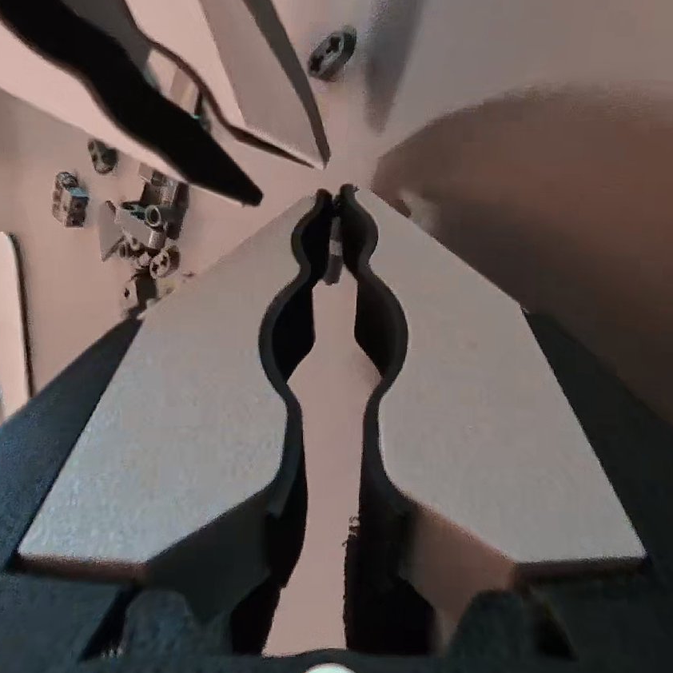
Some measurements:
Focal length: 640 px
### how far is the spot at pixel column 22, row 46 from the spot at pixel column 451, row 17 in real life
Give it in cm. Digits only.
9.3

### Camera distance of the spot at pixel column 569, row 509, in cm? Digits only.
7.1

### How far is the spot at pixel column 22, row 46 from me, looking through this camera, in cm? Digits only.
12.8

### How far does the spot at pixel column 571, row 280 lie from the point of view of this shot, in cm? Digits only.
12.5

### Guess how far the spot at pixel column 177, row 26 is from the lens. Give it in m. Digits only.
0.115

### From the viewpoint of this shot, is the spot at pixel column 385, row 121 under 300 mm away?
Yes.

